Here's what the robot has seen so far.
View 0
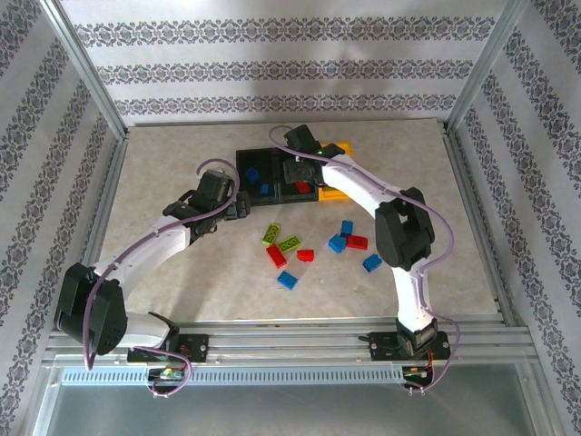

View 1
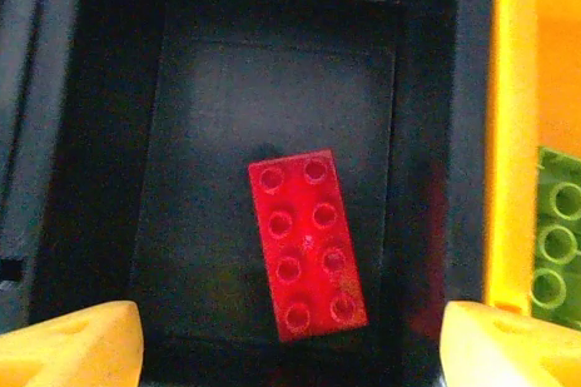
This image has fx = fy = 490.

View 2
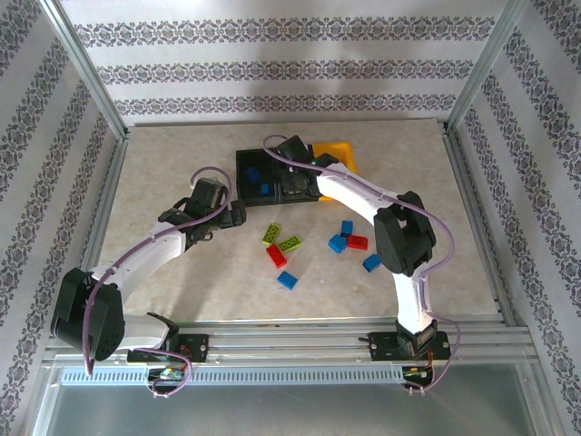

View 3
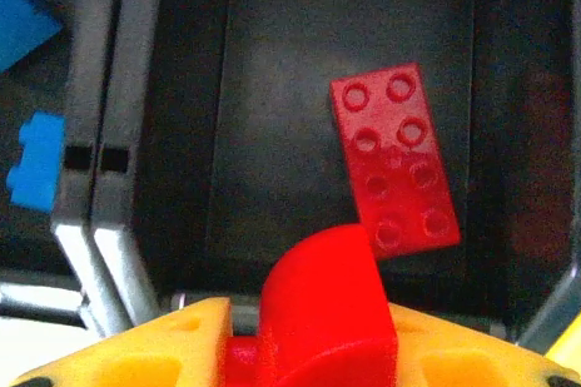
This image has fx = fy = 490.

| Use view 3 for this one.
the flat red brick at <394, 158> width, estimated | 3.2 centimeters. |
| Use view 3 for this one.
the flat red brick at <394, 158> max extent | 6.3 centimeters. |
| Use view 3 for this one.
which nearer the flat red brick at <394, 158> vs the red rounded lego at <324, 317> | The red rounded lego. |
